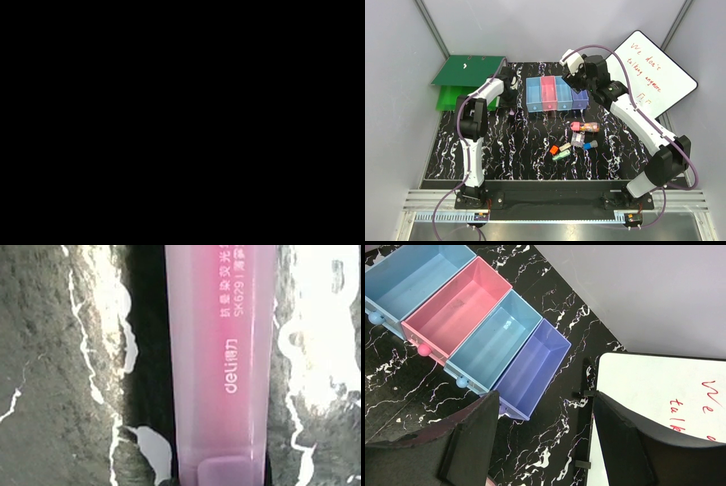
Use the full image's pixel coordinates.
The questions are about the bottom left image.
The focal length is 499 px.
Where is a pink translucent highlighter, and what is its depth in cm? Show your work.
Pixel: (218, 307)
Edges: (171, 342), (270, 342)
Size in pixels = 270 - 171 = 99 px
Real size ≈ 2.2 cm
Distance from the camera = focal length × real size / size in pixels = 499 × 2.2 / 99 = 11.1 cm
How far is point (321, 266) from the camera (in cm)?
11.7
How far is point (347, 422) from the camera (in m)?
0.142
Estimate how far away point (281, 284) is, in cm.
11.8
